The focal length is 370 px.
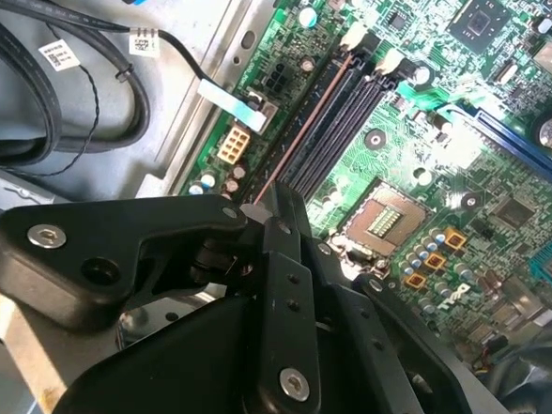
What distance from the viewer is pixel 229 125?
0.200 meters

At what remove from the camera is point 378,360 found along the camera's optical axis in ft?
0.248

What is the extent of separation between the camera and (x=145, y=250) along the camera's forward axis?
0.278 feet

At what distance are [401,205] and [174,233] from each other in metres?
0.169

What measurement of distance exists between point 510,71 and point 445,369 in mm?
167

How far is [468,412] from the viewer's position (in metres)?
0.078

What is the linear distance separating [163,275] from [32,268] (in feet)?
0.130

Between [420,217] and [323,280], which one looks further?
[420,217]

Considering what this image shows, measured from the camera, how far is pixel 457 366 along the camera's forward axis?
9.3 cm

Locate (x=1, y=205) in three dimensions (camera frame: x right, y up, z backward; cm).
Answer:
(-13.1, 0.1, -17.3)

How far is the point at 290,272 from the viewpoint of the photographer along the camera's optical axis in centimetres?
9.4

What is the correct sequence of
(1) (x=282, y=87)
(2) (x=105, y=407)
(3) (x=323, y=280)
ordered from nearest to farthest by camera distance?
(2) (x=105, y=407), (3) (x=323, y=280), (1) (x=282, y=87)

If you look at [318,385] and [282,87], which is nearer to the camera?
[318,385]

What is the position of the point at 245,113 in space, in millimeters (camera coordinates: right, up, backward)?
(-15, 45, -179)

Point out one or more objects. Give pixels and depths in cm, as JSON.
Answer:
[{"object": "ram", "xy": [302, 130], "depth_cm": 16.8}, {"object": "green motherboard", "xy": [495, 176], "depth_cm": 22.1}]

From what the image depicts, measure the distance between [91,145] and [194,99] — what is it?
6.4 centimetres

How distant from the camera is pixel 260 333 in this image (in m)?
0.070

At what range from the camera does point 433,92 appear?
19.7cm
